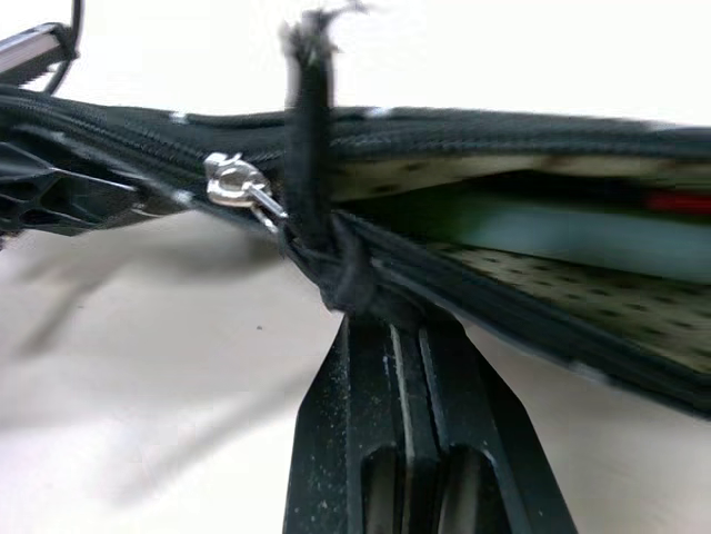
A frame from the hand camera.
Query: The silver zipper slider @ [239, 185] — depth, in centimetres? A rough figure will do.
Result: 7 centimetres.
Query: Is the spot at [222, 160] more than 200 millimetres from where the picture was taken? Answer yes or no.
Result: no
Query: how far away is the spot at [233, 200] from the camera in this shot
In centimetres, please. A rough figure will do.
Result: It's about 7 centimetres away.
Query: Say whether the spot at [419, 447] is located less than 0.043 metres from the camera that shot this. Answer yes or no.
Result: no
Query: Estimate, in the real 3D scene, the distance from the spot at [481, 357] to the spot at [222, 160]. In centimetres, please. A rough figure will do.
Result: Somewhere around 5 centimetres.
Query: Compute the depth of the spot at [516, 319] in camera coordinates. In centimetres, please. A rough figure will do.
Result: Roughly 6 centimetres.
